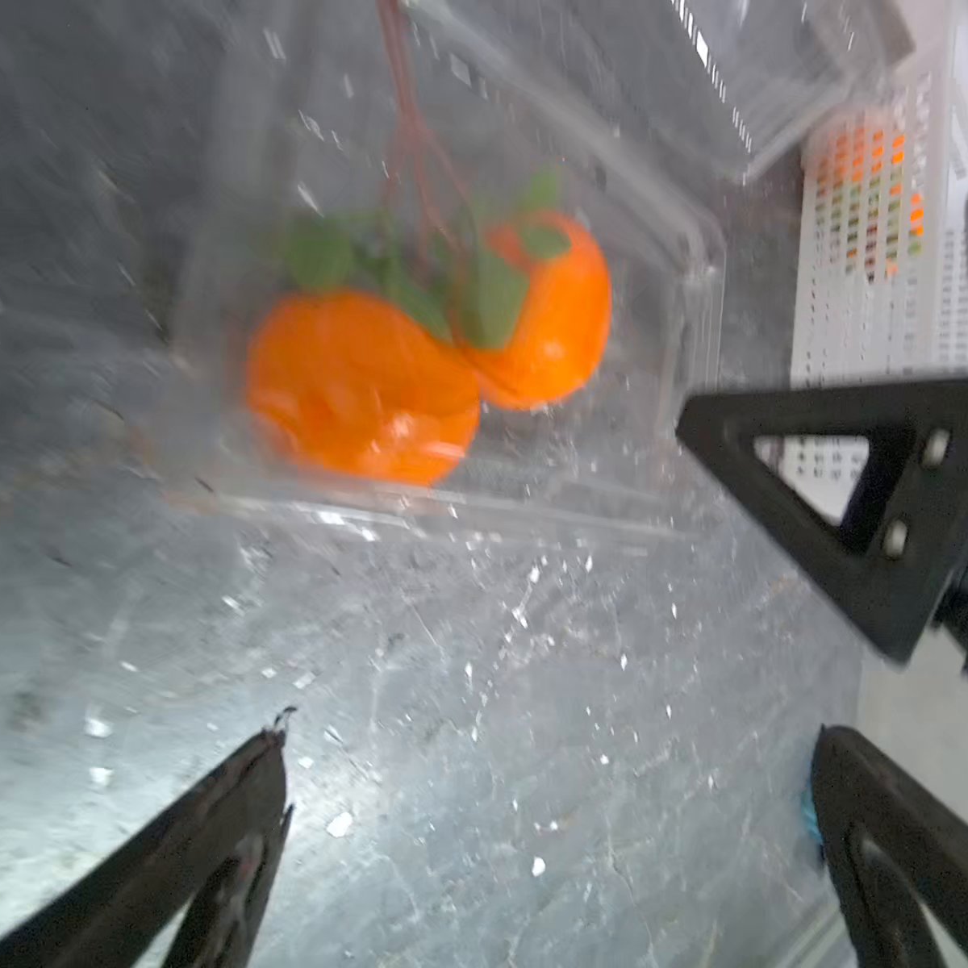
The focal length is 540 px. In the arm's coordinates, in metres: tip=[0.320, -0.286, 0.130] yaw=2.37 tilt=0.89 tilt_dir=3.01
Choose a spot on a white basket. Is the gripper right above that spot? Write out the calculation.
White basket: at (897, 314)
Where the gripper would land: (303, 633)
Offset right in the picture ≈ 0.334 m
Offset up in the picture ≈ 0.142 m
Picture right, in the arm's axes = (cos(yaw), sin(yaw)) = (cos(2.37), sin(2.37)) = (-0.717, 0.697)
Picture up, in the arm's axes = (-sin(yaw), cos(yaw)) = (-0.697, -0.717)
Move = offset right × picture right + offset up × picture up = 0.334 × (-0.717, 0.697) + 0.142 × (-0.697, -0.717) = (-0.338, 0.131) m
Target = tip + move = (0.320, -0.286) + (-0.338, 0.131) = (-0.018, -0.155) m
Distance to move = √((-0.338)² + 0.131²) = 0.362 m
Lined up (within 0.02 m)? 0.362 ≥ 0.02, so no
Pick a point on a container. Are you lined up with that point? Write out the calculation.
Container: at (574, 469)
Where the gripper would land: (303, 633)
Offset right in the picture ≈ 0.125 m
Offset up in the picture ≈ 0.051 m
Picture right, in the arm's axes = (cos(yaw), sin(yaw)) = (cos(2.37), sin(2.37)) = (-0.717, 0.697)
Picture up, in the arm's axes = (-sin(yaw), cos(yaw)) = (-0.697, -0.717)
Move = offset right × picture right + offset up × picture up = 0.125 × (-0.717, 0.697) + 0.051 × (-0.697, -0.717) = (-0.125, 0.051) m
Target = tip + move = (0.320, -0.286) + (-0.125, 0.051) = (0.195, -0.235) m
Distance to move = √((-0.125)² + 0.051²) = 0.135 m
Lined up (within 0.02 m)? 0.135 ≥ 0.02, so no
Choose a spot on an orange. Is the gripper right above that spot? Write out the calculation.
Orange: at (548, 360)
Where the gripper would land: (303, 633)
Offset right in the picture ≈ 0.045 m
Offset up in the picture ≈ 0.080 m
Picture right, in the arm's axes = (cos(yaw), sin(yaw)) = (cos(2.37), sin(2.37)) = (-0.717, 0.697)
Picture up, in the arm's axes = (-sin(yaw), cos(yaw)) = (-0.697, -0.717)
Move = offset right × picture right + offset up × picture up = 0.045 × (-0.717, 0.697) + 0.080 × (-0.697, -0.717) = (-0.088, -0.026) m
Target = tip + move = (0.320, -0.286) + (-0.088, -0.026) = (0.232, -0.312) m
Distance to move = √((-0.088)² + (-0.026)²) = 0.092 m
Lined up (within 0.02 m)? 0.092 ≥ 0.02, so no
